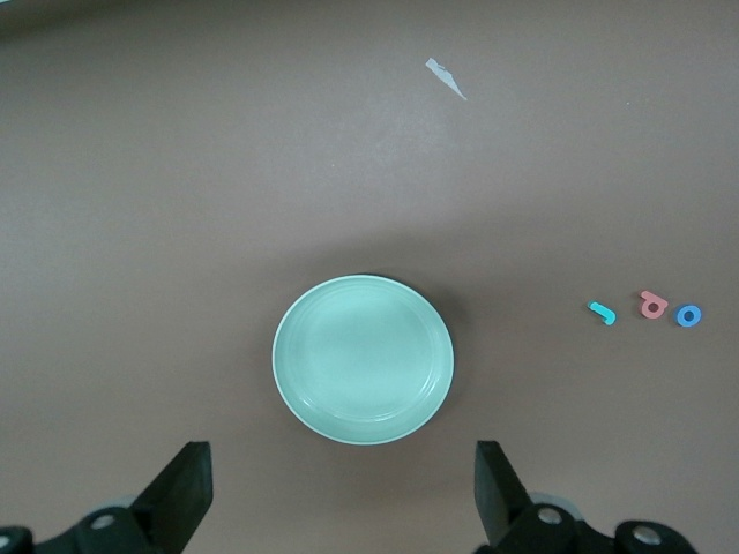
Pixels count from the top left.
- Distance of the surface at (8, 210) from camera < 70 centimetres? True or false?
- true
- Could you estimate how far the surface at (670, 119) is from the camera? Report lengths in cm. Round it.
- 45 centimetres
- Estimate the true distance between the surface at (8, 210) and the surface at (234, 218). Report lengths in cm. Round it.
- 26 centimetres
- depth from camera for the surface at (609, 147)
Report lengths in cm. Round it.
- 46 centimetres
- Depth to the surface at (341, 137), please. Report lengths in cm. Round it.
- 46 centimetres
- In this image, is the surface at (405, 31) over 20 centimetres away from the camera? True or false?
- true
- i need the depth for the surface at (234, 218)
Report lengths in cm. Round it.
- 48 centimetres
